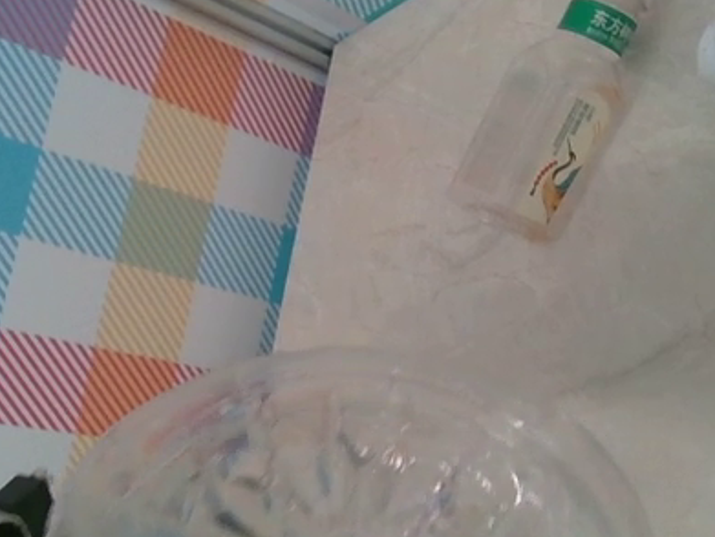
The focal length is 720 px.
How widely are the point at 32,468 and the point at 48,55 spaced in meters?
0.391

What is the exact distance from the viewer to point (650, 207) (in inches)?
15.41

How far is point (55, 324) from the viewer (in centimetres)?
68.3

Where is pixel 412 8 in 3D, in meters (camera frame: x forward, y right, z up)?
(0.673, 0.050, 0.234)

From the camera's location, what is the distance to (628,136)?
0.418 m

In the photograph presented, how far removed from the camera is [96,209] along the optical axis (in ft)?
2.335

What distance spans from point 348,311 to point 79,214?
0.940 feet

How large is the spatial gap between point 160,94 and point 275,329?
275 mm

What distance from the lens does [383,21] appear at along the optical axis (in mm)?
717

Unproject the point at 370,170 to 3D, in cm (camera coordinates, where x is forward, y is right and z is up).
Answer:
(66.0, 1.2, 8.7)

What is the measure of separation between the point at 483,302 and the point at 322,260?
0.241 meters

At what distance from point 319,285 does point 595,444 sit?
1.174 ft

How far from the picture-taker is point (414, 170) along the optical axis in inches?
23.51

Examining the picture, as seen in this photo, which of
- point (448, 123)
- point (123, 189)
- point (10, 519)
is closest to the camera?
point (10, 519)

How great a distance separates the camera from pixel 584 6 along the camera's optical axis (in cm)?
40.5

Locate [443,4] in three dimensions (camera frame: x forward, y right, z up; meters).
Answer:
(0.631, 0.073, 0.223)

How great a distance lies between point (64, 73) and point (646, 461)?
622mm

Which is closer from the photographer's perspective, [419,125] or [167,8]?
[419,125]

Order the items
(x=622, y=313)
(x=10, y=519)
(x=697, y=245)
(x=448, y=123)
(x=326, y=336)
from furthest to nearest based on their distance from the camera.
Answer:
1. (x=326, y=336)
2. (x=448, y=123)
3. (x=622, y=313)
4. (x=697, y=245)
5. (x=10, y=519)

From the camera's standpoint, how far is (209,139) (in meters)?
0.782

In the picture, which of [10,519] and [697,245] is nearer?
[10,519]

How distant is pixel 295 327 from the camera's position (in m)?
0.705
